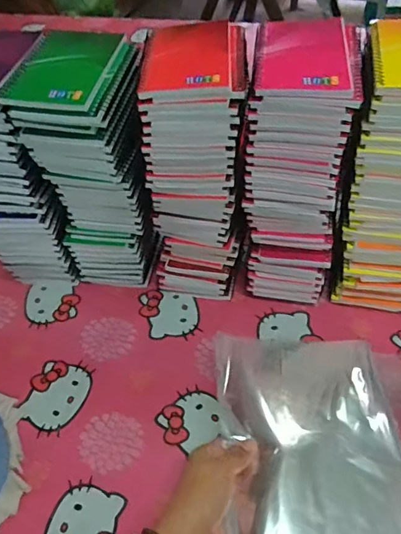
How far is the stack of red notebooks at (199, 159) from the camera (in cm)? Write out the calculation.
Opposite edges: (199, 22), (199, 297)
Real span ~ 31.9 cm
Apparent span = 297 - 22 = 275 px
Focal length ~ 460 px
Distance from the camera = focal length * real span / apparent span = 460 * 31.9 / 275 = 53.4 cm
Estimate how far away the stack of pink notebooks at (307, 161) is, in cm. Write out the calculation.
Opposite edges: (318, 19), (275, 298)
Real span ~ 32.2 cm
Apparent span = sqrt((318 - 275)**2 + (298 - 19)**2) = 282 px
Distance from the camera = focal length * real span / apparent span = 460 * 32.2 / 282 = 52.5 cm
